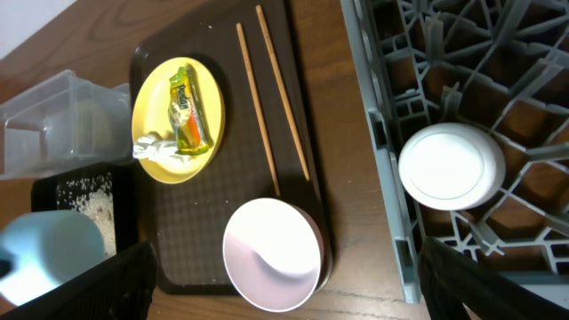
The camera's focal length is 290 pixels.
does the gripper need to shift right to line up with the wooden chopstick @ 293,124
yep
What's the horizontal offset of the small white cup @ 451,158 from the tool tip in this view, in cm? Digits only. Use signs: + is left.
-11.3
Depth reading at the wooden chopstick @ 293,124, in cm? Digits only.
34.5
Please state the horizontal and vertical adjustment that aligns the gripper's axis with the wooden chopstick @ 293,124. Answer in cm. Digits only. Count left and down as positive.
(-1.2, 3.5)
